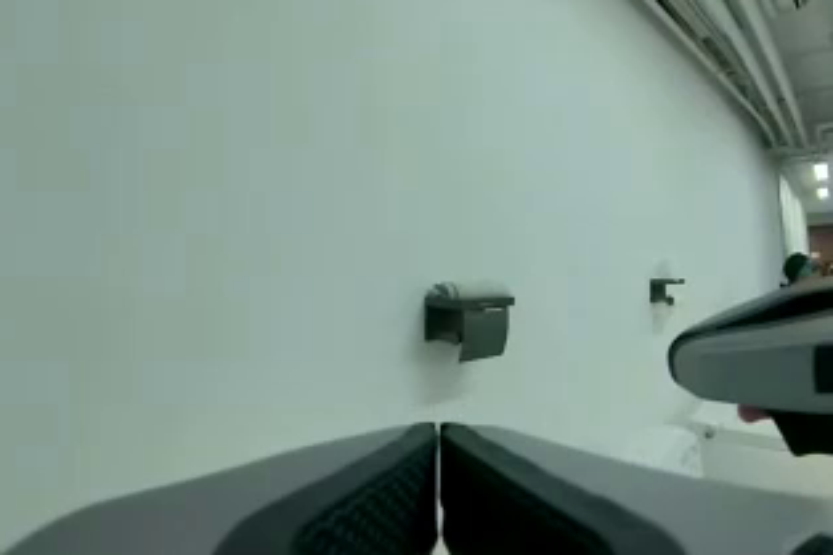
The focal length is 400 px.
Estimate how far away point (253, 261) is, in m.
0.650
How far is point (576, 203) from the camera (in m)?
1.196
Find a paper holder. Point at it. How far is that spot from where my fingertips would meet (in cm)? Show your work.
Where the fingertips would meet: at (459, 413), depth ≈ 11.0 cm
Paper holder: at (470, 319), depth ≈ 78.4 cm
Ahead = object depth - fingertip depth = 78.4 - 11.0 = 67.4 cm
Right of the fingertips ≈ 7.0 cm
Down from the fingertips ≈ 12.6 cm
Distance = √(ahead² + right² + down²) = √(67.4² + 7.0² + 12.6²) = 68.9 cm
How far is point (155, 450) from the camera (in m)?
0.522
